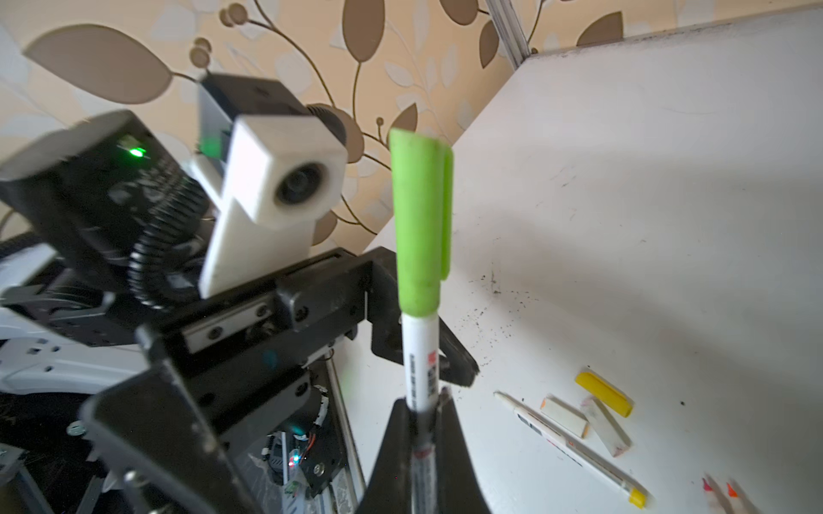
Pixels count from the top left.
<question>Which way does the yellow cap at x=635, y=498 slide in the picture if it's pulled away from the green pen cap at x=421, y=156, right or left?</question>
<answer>right</answer>
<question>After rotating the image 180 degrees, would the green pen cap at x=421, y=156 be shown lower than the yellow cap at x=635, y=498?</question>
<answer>yes</answer>
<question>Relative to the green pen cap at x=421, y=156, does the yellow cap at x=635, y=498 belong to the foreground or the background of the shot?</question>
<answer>the background</answer>
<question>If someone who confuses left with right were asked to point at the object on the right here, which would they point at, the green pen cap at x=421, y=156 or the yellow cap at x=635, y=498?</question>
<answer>the green pen cap</answer>
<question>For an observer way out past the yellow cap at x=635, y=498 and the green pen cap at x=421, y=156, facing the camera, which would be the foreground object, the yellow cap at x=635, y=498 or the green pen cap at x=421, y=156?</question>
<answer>the yellow cap</answer>
